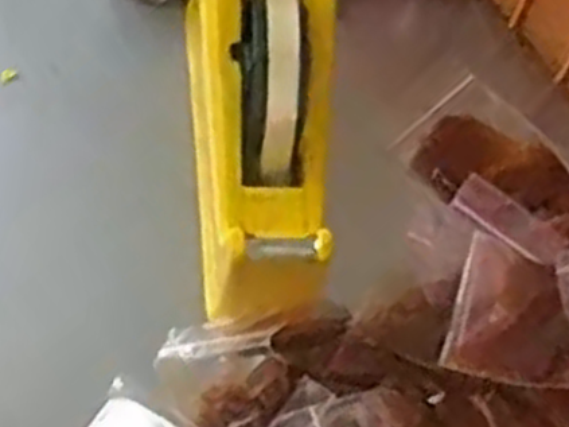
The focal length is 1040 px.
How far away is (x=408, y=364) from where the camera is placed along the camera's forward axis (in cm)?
52.1

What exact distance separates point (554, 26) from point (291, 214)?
0.198 m

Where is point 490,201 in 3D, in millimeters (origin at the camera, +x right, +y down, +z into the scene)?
(108, -6, 561)

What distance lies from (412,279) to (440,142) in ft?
0.284

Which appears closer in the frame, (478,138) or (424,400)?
(424,400)

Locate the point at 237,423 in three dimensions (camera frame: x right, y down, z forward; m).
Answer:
(-0.023, 0.102, 0.505)

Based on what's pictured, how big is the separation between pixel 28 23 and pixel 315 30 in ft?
0.655

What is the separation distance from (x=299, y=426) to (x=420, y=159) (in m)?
0.160

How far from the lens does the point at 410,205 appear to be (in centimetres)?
55.0

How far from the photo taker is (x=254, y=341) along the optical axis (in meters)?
0.489

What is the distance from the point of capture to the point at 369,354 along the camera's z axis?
1.711 feet

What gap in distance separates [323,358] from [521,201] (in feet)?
0.468

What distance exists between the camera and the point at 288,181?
495mm

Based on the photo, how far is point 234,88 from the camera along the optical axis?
49.9 centimetres

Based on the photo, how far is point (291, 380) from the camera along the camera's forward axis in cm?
50.4

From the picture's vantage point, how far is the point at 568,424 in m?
0.527

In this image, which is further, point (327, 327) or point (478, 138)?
point (478, 138)

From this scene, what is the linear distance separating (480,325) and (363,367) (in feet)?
0.204

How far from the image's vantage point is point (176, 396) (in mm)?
506

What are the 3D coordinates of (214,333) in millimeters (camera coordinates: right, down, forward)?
(-34, 58, 500)
